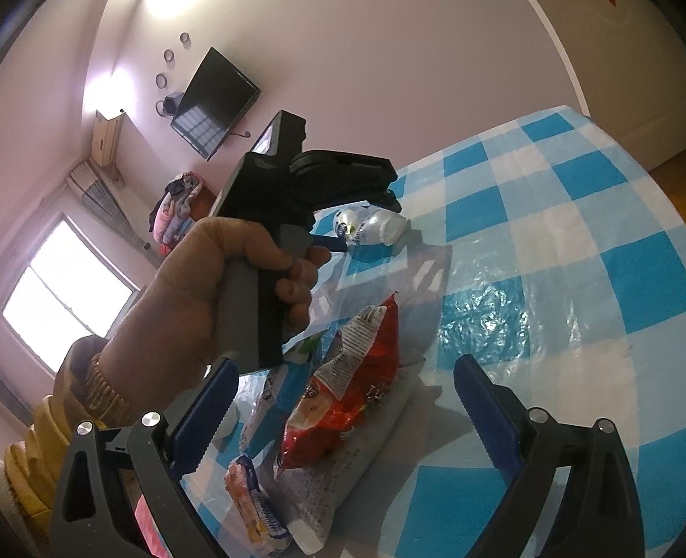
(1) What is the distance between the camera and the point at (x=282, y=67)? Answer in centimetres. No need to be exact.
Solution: 108 centimetres, roughly.
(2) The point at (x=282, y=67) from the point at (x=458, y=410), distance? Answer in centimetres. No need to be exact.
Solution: Roughly 154 centimetres in a straight line.
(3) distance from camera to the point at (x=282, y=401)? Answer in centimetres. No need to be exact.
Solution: About 14 centimetres from the camera.
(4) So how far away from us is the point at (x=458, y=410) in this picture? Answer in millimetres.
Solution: Depth: 125 millimetres.
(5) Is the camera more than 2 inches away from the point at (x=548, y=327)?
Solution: yes
